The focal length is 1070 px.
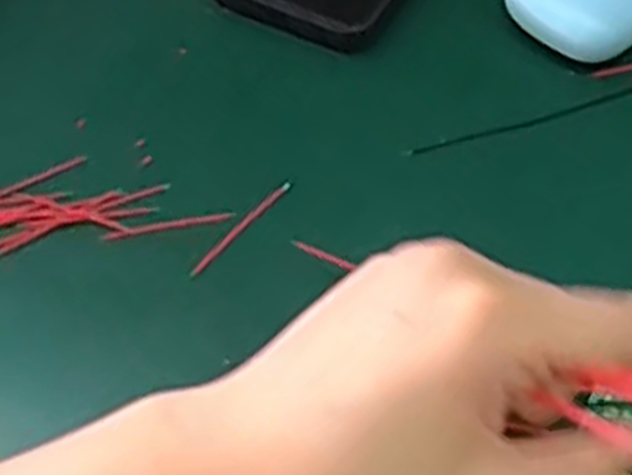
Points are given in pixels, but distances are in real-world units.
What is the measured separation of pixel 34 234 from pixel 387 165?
13.0cm

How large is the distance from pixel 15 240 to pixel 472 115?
6.83 inches

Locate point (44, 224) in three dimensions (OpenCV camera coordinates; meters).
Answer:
(-0.098, -0.005, 0.397)

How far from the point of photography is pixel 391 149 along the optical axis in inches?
15.65

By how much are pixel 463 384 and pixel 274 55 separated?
208mm

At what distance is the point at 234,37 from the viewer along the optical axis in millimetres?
425

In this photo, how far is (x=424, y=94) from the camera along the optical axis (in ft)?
1.338

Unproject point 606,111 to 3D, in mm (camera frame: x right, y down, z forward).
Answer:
(110, -48, 397)

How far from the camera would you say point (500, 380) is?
0.249 meters

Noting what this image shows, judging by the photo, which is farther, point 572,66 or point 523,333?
point 572,66

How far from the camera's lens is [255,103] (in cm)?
41.2

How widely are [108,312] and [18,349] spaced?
3.2cm

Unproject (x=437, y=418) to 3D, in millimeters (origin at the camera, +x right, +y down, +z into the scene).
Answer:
(28, 41, 247)

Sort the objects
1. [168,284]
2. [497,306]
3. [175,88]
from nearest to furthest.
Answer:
[497,306], [168,284], [175,88]

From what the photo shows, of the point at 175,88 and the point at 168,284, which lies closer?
the point at 168,284

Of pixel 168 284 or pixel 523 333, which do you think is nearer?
pixel 523 333

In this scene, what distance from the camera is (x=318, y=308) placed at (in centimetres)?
29.4

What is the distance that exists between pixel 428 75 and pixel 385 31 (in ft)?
0.088

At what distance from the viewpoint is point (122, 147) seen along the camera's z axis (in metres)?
0.411

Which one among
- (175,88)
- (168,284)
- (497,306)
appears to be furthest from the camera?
(175,88)

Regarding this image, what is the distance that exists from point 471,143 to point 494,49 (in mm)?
44

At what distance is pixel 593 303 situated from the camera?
25.8 centimetres

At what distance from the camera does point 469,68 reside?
0.411 meters
